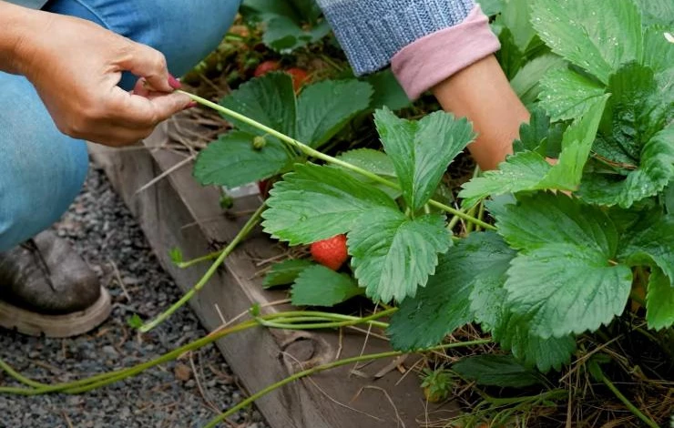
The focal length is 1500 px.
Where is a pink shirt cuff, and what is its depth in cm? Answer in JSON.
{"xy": [444, 54], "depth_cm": 139.4}
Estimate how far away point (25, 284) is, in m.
1.797
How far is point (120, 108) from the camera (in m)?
1.276
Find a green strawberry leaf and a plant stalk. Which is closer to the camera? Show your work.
Green strawberry leaf: at (537, 166), depth ≈ 120.5 cm
Plant stalk: at (326, 158), depth ≈ 135.4 cm
Depths: 120.5 < 135.4
Closer: green strawberry leaf
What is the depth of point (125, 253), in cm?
195.7
